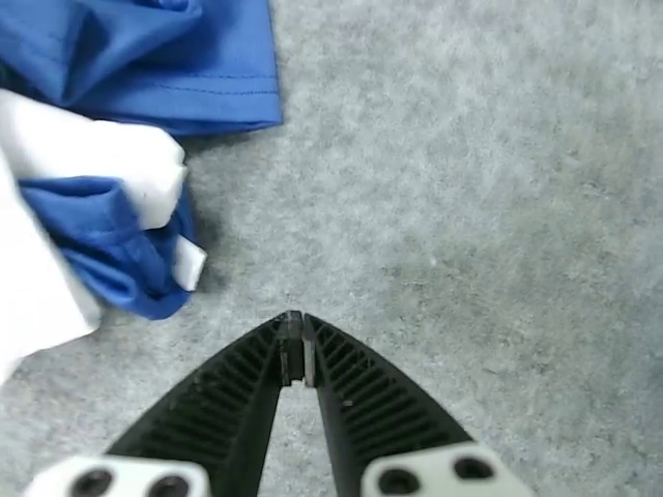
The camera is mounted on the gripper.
How far back from the lens is the spot at (54, 420)? It's about 18.1 cm away.
How far is the spot at (565, 143) to the rumpled blue shirt at (156, 53)? Roughly 14.8 cm.
What's the camera's distance to the rumpled blue shirt at (156, 53)? 15.6 cm from the camera.
how far apart the spot at (54, 420) and the spot at (388, 90) Approximately 17.9 cm.
how far is it the spot at (563, 477) to the spot at (157, 104) Roughly 20.4 cm.
If I'm looking through this camera, how far away is the spot at (388, 90)? It's roughly 17.4 cm from the lens.
